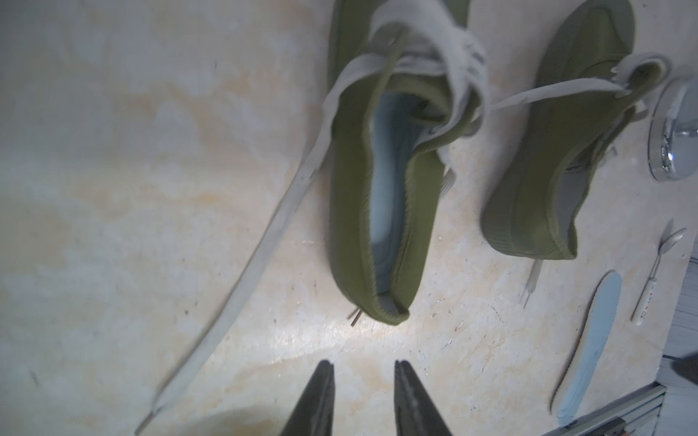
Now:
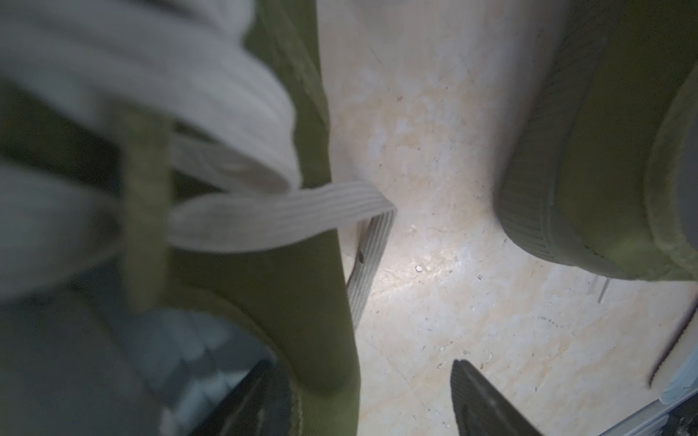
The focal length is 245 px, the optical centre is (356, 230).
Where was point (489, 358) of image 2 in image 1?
[461, 324]
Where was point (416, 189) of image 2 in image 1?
[449, 192]
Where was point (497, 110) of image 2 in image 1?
[489, 171]
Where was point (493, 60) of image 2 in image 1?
[491, 149]
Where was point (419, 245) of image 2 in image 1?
[443, 224]
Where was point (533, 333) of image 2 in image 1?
[487, 318]
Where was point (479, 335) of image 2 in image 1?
[459, 301]
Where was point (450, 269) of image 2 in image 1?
[454, 246]
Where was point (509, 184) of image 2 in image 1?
[490, 207]
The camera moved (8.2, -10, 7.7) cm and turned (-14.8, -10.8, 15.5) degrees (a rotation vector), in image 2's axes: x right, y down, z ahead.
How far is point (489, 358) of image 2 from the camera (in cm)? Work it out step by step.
In image 1: (461, 324)
Lens distortion: small, but non-square pixels can throw off triangulation
Depth by eye ≈ 18.1 cm
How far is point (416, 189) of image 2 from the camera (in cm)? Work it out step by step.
In image 1: (449, 192)
Lens distortion: small
With the camera's turn undone = (449, 192) rotated by (14.8, 10.8, -15.5) degrees = (492, 80)
Parallax in y = 80 − 189 = -109 px
Pixels from centre = 80 − 230 = -150 px
Depth = (focal length × move down − pixels from centre × move ahead) ÷ parallax = (245 × (-10) − (-150) × 7.7) ÷ (-109) = (-2450 − (-1155)) ÷ (-109) = -1295 ÷ (-109) = 11.9 cm
